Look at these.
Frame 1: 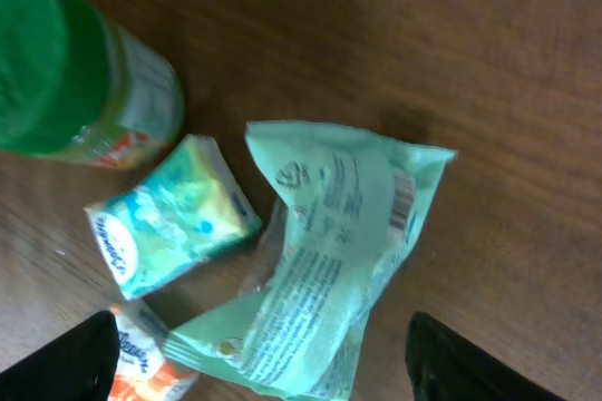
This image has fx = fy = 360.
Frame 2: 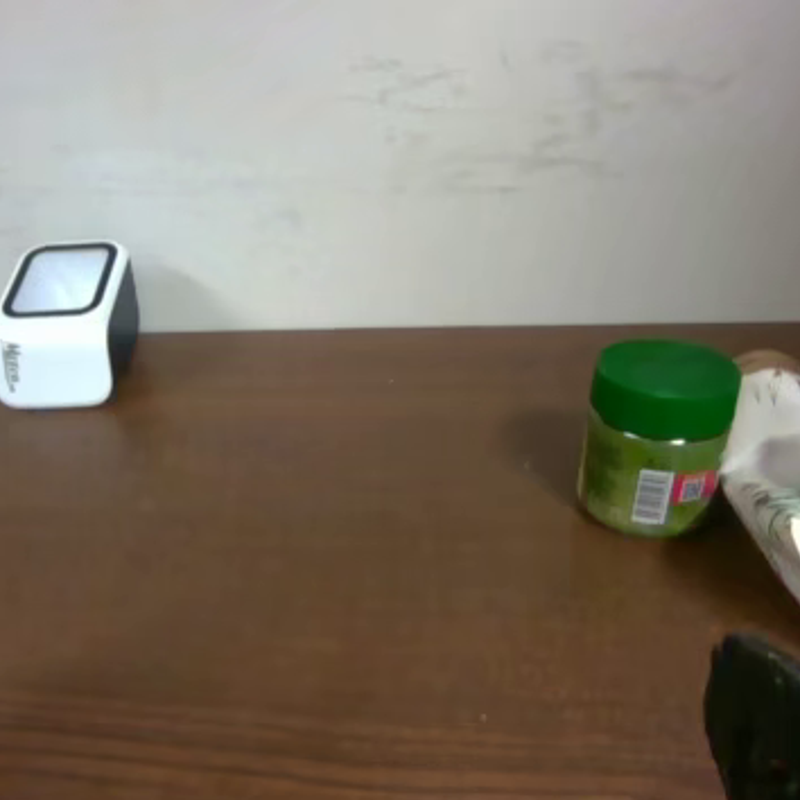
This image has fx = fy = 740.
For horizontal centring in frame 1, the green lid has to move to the right.
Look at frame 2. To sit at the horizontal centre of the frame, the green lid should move left.
